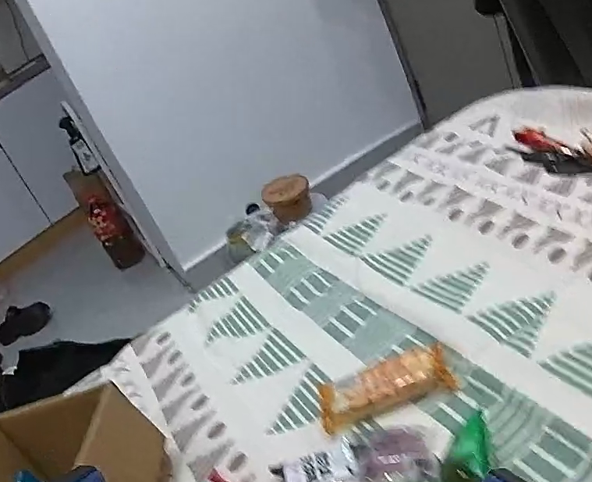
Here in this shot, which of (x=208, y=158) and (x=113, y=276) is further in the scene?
(x=113, y=276)

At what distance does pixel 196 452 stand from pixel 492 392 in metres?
0.246

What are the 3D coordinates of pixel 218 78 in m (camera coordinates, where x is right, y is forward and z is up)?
(-0.207, 1.544, 0.447)

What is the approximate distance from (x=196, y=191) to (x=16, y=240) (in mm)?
1372

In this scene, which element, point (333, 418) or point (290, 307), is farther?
point (290, 307)

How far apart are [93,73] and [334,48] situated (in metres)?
0.698

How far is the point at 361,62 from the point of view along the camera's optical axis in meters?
1.727

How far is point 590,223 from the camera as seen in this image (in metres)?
0.492

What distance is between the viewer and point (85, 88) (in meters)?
1.391

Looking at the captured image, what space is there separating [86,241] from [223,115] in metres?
1.102

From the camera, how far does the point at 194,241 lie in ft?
5.408

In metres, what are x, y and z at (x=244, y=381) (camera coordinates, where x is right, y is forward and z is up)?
(-0.047, 0.519, -0.127)

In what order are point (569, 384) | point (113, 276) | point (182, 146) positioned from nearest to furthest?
point (569, 384) < point (182, 146) < point (113, 276)

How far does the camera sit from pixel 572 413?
0.336 metres

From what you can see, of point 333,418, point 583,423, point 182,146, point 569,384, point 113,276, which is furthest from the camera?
point 113,276

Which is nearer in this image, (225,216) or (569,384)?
(569,384)

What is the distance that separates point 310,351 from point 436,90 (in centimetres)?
141.2

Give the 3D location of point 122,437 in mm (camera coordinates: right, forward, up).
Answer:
(-132, 411, -146)

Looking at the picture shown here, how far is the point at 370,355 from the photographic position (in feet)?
1.581

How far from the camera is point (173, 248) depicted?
162.4cm

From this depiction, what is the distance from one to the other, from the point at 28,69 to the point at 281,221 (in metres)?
1.703

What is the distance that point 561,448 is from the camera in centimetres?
31.7

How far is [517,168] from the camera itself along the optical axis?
0.615 metres
